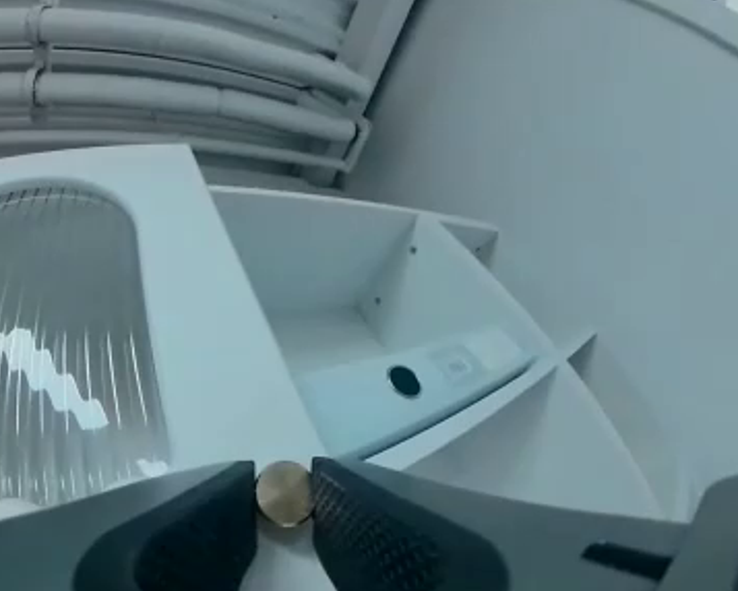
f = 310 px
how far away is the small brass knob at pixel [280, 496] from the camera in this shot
~102 mm
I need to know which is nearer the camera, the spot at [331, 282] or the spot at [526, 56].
The spot at [331, 282]
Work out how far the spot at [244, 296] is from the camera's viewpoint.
~145 mm
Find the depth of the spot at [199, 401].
~113 mm
